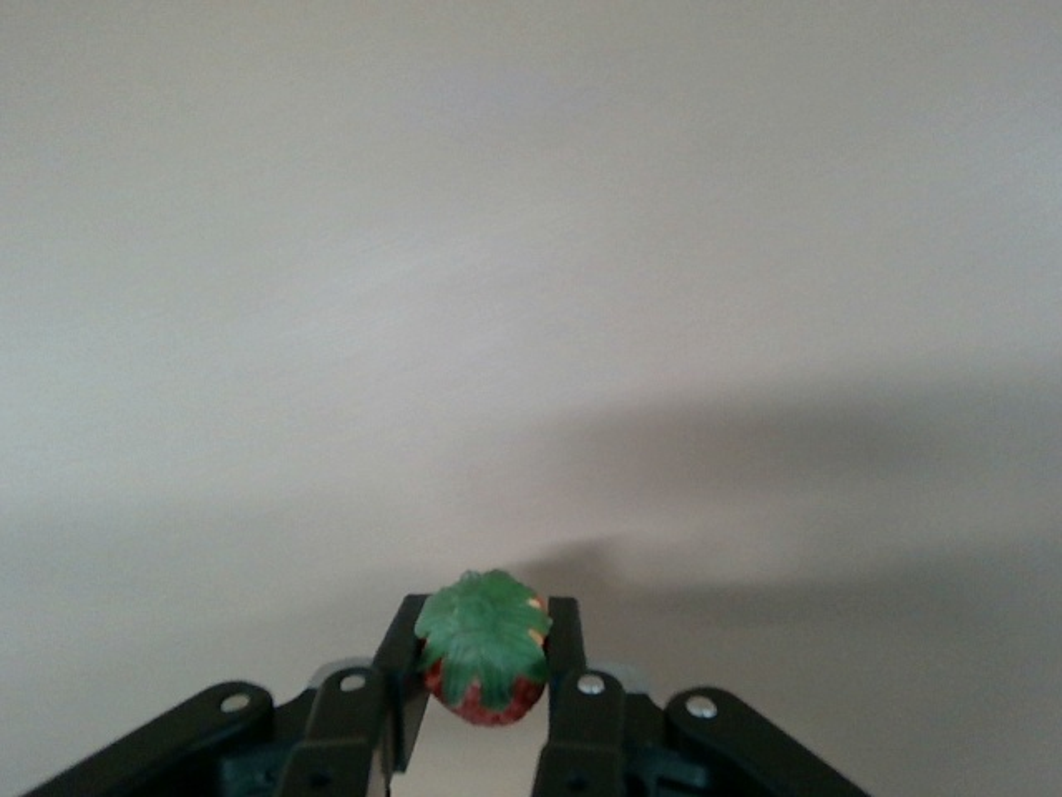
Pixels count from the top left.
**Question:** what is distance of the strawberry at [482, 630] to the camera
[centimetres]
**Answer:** 13.2 centimetres.

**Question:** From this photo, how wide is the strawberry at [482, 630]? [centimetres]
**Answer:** 2.6 centimetres.

